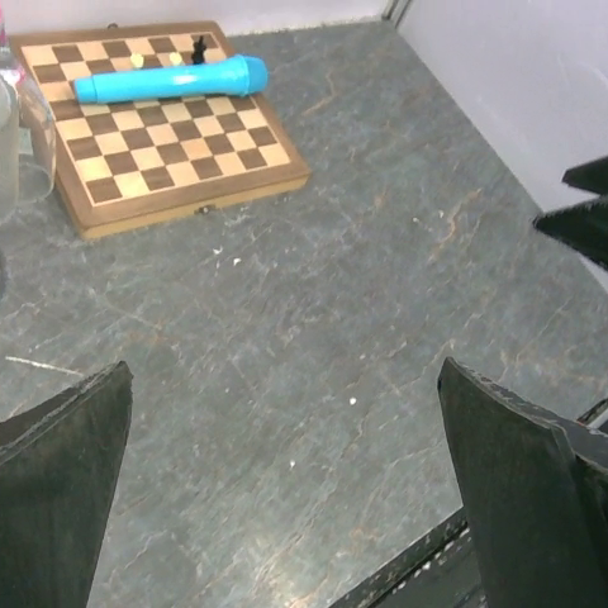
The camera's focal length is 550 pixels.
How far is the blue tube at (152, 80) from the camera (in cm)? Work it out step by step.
Actual size: about 23.2 cm
Edges: (74, 85), (267, 74)
Size in the image = sqrt((267 - 74)^2 + (85 - 74)^2) = 193 px
Distance = focal length * actual size / size in the image = 550 * 23.2 / 193 = 66.1 cm
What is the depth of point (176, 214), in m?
0.625
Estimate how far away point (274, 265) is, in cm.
63.9
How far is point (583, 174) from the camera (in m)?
0.450
